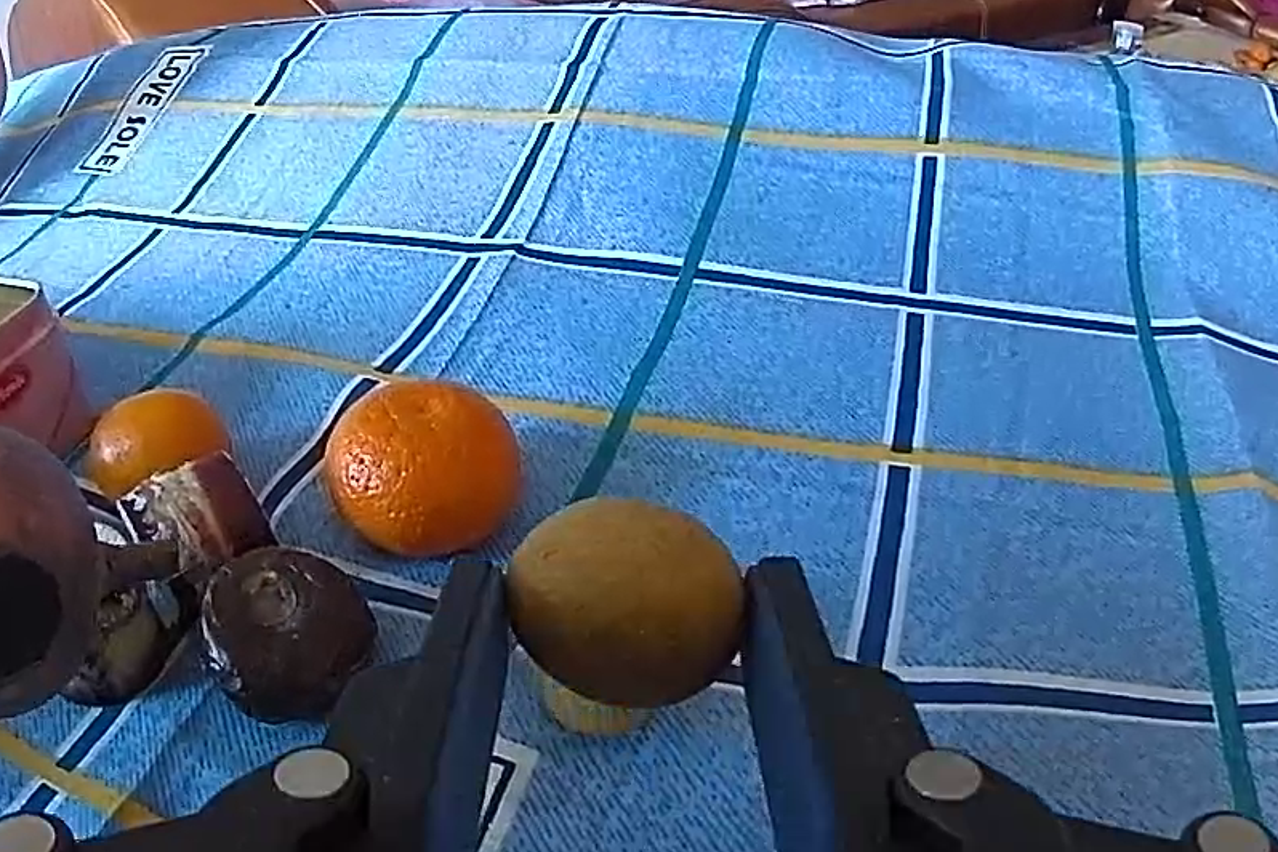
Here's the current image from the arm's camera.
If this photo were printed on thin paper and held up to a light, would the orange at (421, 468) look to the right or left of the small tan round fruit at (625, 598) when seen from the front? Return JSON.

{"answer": "left"}

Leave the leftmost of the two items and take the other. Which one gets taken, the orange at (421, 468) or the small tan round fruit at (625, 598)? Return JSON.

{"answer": "the small tan round fruit"}

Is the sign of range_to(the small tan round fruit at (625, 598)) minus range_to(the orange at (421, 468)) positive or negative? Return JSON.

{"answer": "negative"}

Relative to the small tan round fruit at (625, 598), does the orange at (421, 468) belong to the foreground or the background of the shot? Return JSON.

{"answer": "the background"}

